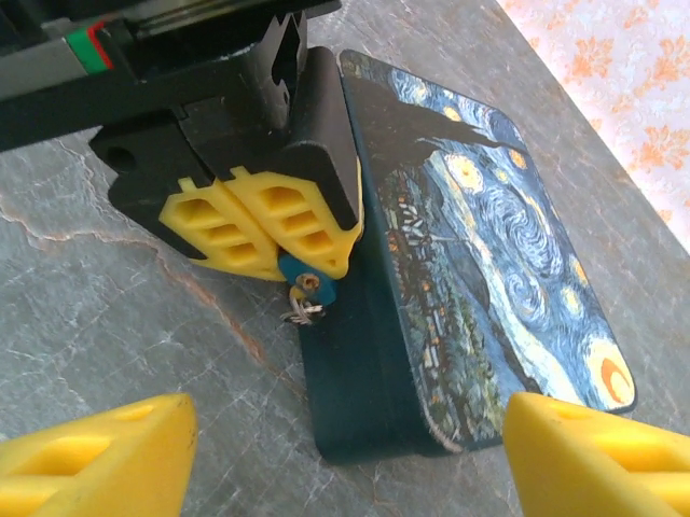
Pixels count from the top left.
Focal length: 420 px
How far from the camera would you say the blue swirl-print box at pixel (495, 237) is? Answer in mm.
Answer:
186
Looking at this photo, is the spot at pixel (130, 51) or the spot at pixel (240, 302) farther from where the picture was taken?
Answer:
spot at pixel (240, 302)
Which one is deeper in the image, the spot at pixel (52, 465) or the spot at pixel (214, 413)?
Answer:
spot at pixel (214, 413)
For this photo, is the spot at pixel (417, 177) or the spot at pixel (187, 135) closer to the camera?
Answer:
spot at pixel (187, 135)
